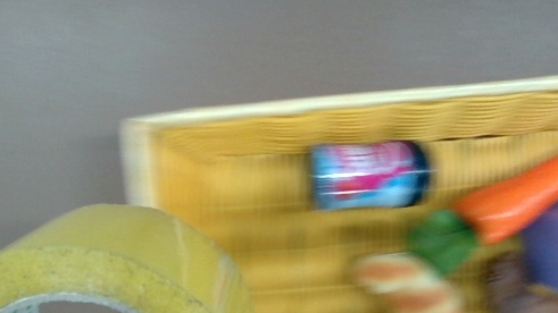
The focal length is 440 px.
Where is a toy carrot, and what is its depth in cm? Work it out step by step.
Pixel: (501, 209)
Edges: (509, 179), (532, 220)
Span in the image = sqrt((532 - 509)**2 + (220 - 179)**2) = 47 px
Physical span ~ 3.5 cm
Distance from the camera = focal length * physical span / span in the image = 440 * 3.5 / 47 = 32.8 cm
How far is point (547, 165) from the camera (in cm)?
33.0
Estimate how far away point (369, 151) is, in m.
0.298
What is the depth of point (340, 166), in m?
0.292
